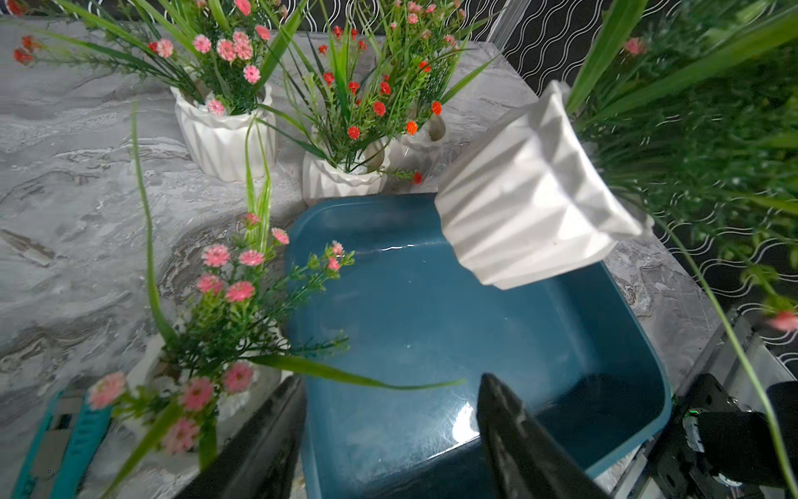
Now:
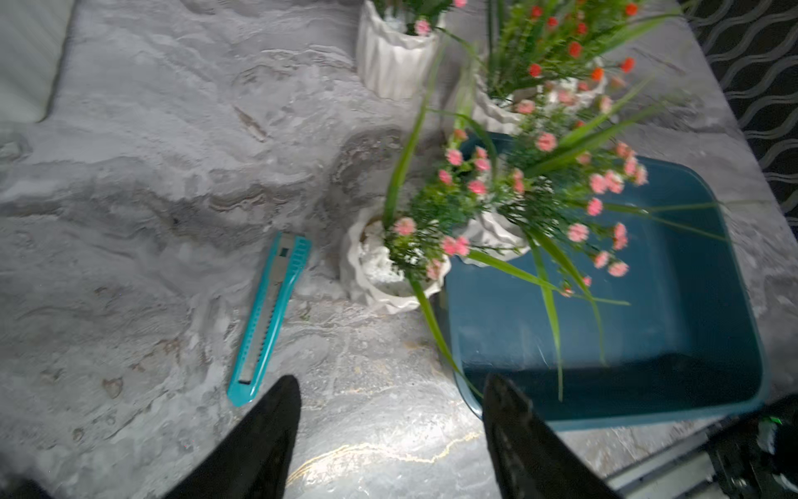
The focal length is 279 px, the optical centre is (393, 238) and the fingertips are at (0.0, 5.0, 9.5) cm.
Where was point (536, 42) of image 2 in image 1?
[348, 106]
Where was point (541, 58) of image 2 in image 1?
[360, 120]
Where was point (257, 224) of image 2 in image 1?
[26, 387]
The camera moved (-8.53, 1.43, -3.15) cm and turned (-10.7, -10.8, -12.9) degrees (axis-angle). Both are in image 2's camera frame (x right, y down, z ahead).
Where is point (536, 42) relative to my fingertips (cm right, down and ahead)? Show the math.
Same point in image 1: (348, 106)
Lens distortion: small
With the camera's turn undone = (348, 106) rotated by (10.7, 10.8, 12.9) degrees = (439, 34)
Disparity in x = 439 − 536 = -97 px
Pixels from centre = 439 − 393 = 46 px
Depth = (focal length × move right − pixels from centre × move ahead) ÷ disparity = (279 × (-8.53) − 46 × (-3.15)) ÷ (-97) = (-2379.87 − (-144.9)) ÷ (-97) = -2234.97 ÷ (-97) = 23.0 cm
Right of the camera ≈ 11.7 cm
Down from the camera ≈ -15.1 cm
Offset = (right, down, depth) − fingertips = (11.7, -15.1, 23.0) − (0.0, 5.0, 9.5) = (11.7, -20.1, 13.5) cm
Between the fingers? no
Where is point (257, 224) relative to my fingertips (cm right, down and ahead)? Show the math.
Same point in image 1: (26, 387)
Lens distortion: small
With the camera's turn undone = (26, 387) rotated by (10.7, 10.8, 12.9) degrees = (142, 246)
Disparity in x = 142 − 257 = -115 px
Pixels from centre = 142 − 393 = -251 px
Depth = (focal length × move right − pixels from centre × move ahead) ÷ disparity = (279 × (-8.53) − (-251) × (-3.15)) ÷ (-115) = (-2379.87 − 790.65) ÷ (-115) = -3170.52 ÷ (-115) = 27.6 cm
Right of the camera = (x − centre x) × depth ÷ focal length = (257 − 393) × 27.6 ÷ 279 = -13.5 cm
Down from the camera = (y − centre y) × depth ÷ focal length = (224 − 238) × 27.6 ÷ 279 = -1.4 cm
Offset = (right, down, depth) − fingertips = (-13.5, -1.4, 27.6) − (0.0, 5.0, 9.5) = (-13.5, -6.4, 18.1) cm
Between the fingers? no
